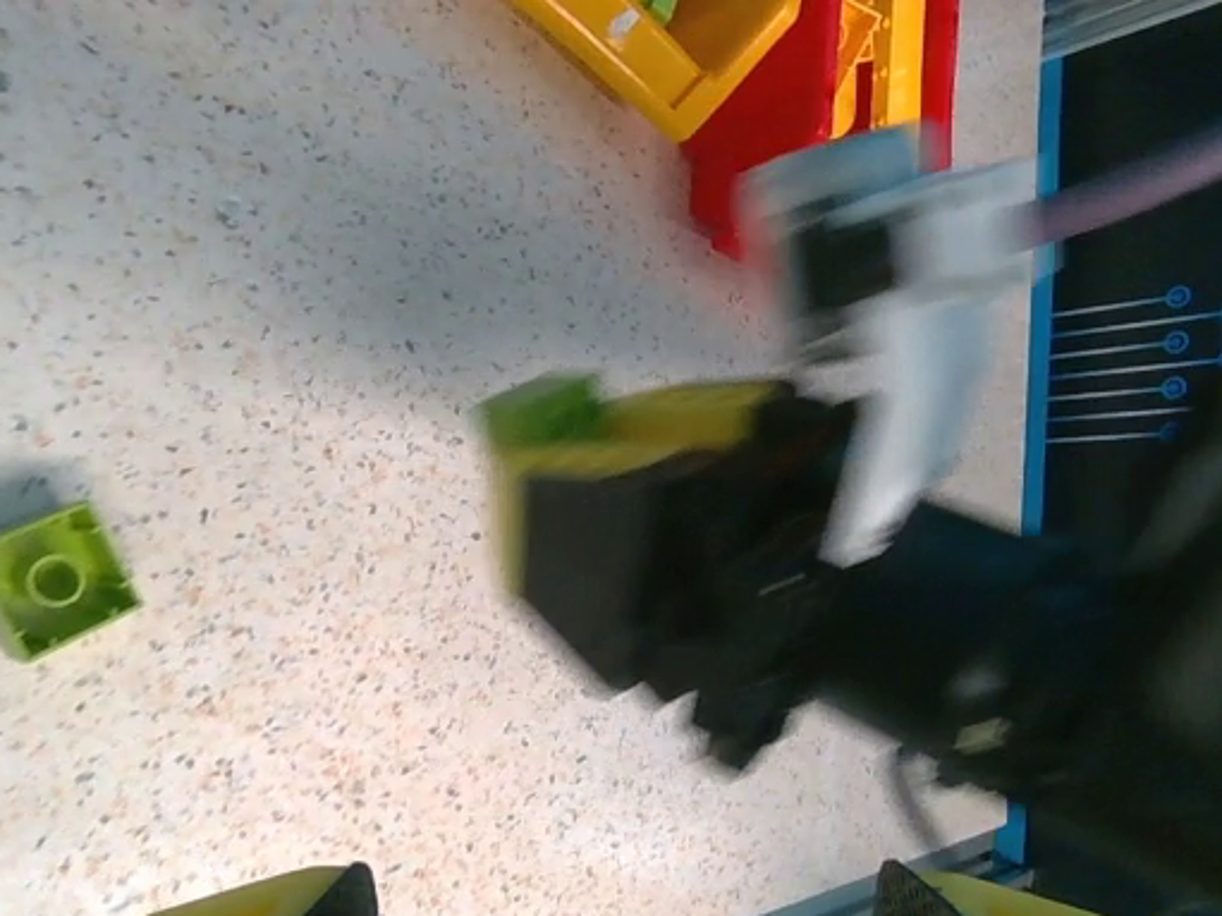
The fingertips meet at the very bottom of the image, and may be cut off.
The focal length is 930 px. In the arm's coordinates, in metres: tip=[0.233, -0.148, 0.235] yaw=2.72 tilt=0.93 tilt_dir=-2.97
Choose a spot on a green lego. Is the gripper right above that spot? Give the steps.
Green lego: pixel (49, 575)
Going straight down, the gripper lands at: (7, 694)
Error right in the image ≈ 0.005 m
Error up in the image ≈ 0.033 m
Image right, in the arm's axes = (cos(yaw), sin(yaw)) = (cos(2.72), sin(2.72)) = (-0.912, 0.409)
Image up, in the arm's axes = (-sin(yaw), cos(yaw)) = (-0.409, -0.912)
Move = error right · image right + error up · image up = 0.005 · (-0.912, 0.409) + 0.033 · (-0.409, -0.912) = (-0.018, -0.028) m
Target = tip + move = (0.233, -0.148) + (-0.018, -0.028) = (0.215, -0.176) m
Distance to move = √((-0.018)² + (-0.028)²) = 0.033 m
Lined up (within 0.02 m)? 0.033 ≥ 0.02, so no
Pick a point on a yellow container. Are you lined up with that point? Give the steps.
Yellow container: pixel (675, 72)
Going straight down, the gripper lands at: (7, 694)
Error right in the image ≈ 0.221 m
Error up in the image ≈ 0.233 m
Image right, in the arm's axes = (cos(yaw), sin(yaw)) = (cos(2.72), sin(2.72)) = (-0.912, 0.409)
Image up, in the arm's axes = (-sin(yaw), cos(yaw)) = (-0.409, -0.912)
Move = error right · image right + error up · image up = 0.221 · (-0.912, 0.409) + 0.233 · (-0.409, -0.912) = (-0.297, -0.122) m
Target = tip + move = (0.233, -0.148) + (-0.297, -0.122) = (-0.064, -0.270) m
Distance to move = √((-0.297)² + (-0.122)²) = 0.321 m
Lined up (within 0.02 m)? 0.321 ≥ 0.02, so no
